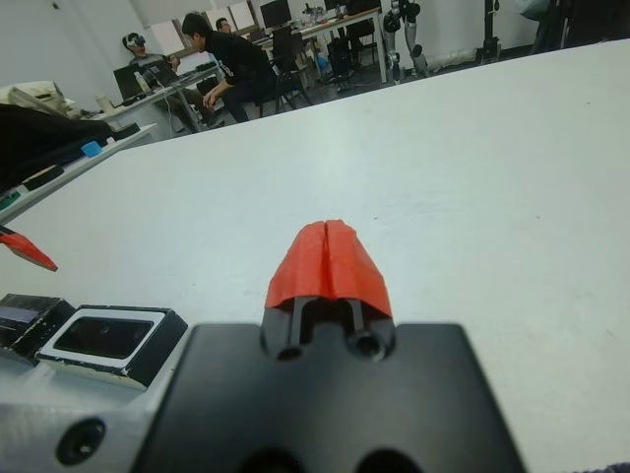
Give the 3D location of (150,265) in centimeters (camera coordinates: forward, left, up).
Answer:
(30.6, 18.2, -1.1)

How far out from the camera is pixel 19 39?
6.737ft

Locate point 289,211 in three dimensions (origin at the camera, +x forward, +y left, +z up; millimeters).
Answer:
(309, 36, 46)

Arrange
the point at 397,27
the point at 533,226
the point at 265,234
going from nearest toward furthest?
the point at 533,226
the point at 265,234
the point at 397,27

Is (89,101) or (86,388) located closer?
(86,388)

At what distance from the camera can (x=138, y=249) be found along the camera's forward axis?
34.2cm

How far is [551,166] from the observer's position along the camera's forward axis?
24.0cm

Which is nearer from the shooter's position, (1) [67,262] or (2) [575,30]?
(1) [67,262]

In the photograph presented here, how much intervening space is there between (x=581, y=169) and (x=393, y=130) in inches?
9.15

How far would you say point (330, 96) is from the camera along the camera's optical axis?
2.93m

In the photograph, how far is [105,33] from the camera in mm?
2672

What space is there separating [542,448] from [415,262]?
0.12 metres

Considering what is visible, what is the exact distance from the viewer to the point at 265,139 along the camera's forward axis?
0.55m

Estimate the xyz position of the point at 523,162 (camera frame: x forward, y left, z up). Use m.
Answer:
(0.256, -0.174, 0.082)

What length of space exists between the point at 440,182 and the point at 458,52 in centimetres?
316.7

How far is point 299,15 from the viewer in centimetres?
293.6

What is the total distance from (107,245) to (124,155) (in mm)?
570

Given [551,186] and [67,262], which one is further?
[67,262]

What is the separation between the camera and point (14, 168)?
2.759 ft

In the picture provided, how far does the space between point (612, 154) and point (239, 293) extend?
316mm

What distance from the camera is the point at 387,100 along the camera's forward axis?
52.2 centimetres

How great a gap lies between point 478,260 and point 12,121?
1275 millimetres

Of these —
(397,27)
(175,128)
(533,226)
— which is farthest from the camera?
(175,128)
